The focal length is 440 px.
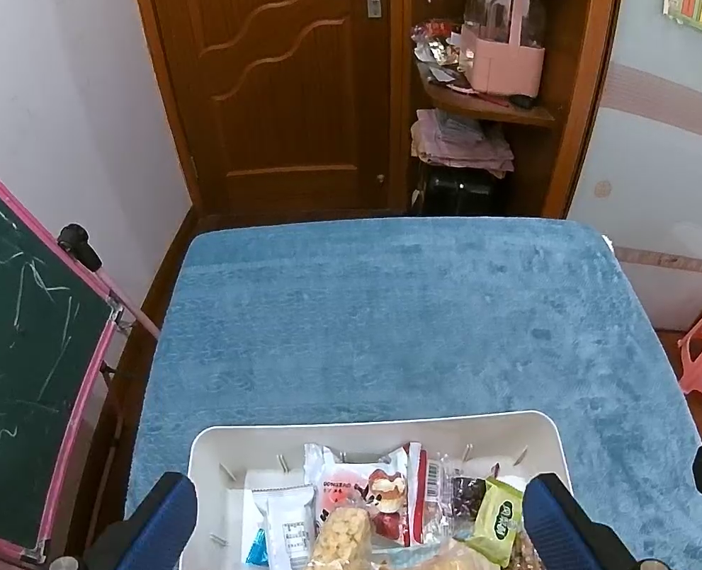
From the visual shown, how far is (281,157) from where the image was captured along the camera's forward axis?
1710 millimetres

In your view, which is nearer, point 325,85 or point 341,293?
point 341,293

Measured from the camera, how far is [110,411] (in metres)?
1.131

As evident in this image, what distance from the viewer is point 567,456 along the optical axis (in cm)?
39.2

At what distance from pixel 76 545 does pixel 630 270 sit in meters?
1.812

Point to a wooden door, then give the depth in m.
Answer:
[273, 42], 1.361 m

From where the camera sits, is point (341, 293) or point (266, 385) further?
point (341, 293)

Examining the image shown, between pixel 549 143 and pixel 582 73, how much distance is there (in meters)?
0.231

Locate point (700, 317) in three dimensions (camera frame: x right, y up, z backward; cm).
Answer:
(133.0, -5.6, -126.7)

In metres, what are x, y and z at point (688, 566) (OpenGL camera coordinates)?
(0.363, -0.274, -0.281)

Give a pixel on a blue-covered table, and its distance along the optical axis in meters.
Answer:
(394, 318), 0.535 meters

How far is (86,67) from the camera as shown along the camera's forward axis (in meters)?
0.990

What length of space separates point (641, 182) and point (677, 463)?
839mm

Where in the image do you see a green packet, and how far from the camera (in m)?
[496, 520], 0.318 m

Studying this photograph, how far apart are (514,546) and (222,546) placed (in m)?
0.271

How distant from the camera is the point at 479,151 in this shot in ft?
4.079

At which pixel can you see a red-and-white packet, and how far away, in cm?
[380,492], 33.0 cm

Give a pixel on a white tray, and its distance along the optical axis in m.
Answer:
(553,439), 0.328 m

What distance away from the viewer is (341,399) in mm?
458

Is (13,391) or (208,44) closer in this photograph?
(13,391)

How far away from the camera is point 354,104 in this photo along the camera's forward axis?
153.5cm

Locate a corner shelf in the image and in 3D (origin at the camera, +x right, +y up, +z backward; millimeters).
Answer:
[488,109], at (319, 428, -944)

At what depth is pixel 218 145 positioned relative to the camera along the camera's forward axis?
166.6cm
